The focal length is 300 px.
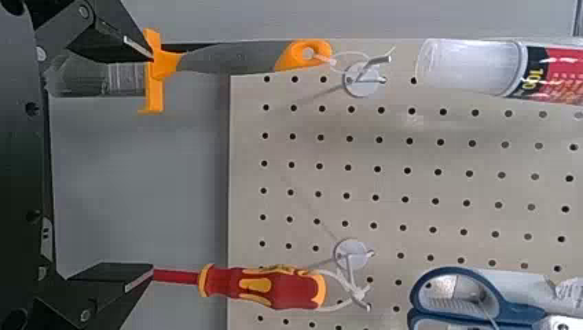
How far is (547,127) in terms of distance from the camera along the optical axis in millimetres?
275

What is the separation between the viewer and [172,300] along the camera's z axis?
37.8 cm

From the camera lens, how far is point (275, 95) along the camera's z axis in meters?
0.306

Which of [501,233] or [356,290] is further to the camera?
[501,233]

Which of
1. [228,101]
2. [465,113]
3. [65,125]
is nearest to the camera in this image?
[465,113]

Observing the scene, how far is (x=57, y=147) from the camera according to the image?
0.378 metres

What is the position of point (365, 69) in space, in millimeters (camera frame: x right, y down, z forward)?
(70, -97, 291)

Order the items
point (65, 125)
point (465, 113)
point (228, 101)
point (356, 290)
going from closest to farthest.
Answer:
point (356, 290), point (465, 113), point (228, 101), point (65, 125)

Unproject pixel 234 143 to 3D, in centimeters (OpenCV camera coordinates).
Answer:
(-6.3, -2.7, 31.8)

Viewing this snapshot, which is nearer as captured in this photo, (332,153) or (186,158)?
(332,153)

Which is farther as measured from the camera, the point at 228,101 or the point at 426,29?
the point at 228,101

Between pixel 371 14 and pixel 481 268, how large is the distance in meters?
0.278

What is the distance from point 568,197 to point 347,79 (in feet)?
0.774

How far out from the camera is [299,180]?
0.311 m

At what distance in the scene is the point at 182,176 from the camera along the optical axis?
358 millimetres

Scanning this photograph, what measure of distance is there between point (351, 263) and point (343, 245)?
2.0 centimetres

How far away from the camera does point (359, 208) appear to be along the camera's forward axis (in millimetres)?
305

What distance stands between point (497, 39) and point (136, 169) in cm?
41.7

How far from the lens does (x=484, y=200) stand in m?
0.288

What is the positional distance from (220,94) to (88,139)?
183 millimetres

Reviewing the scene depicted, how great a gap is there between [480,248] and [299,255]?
0.181 m

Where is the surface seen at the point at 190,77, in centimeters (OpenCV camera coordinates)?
(-11.8, -10.5, 34.1)

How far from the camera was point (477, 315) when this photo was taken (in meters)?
0.282
